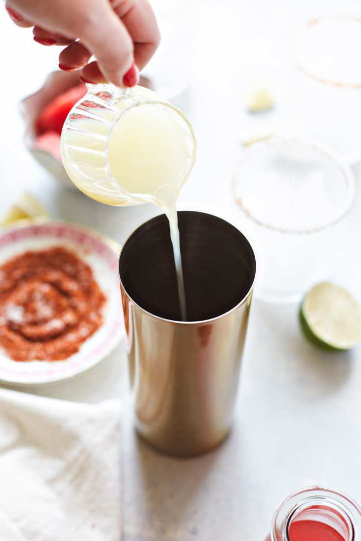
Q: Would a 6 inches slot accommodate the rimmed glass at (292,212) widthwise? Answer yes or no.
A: yes
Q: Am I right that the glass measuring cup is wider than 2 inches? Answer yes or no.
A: yes
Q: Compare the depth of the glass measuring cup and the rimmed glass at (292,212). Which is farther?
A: rimmed glass
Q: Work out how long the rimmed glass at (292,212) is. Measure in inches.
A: 4.9
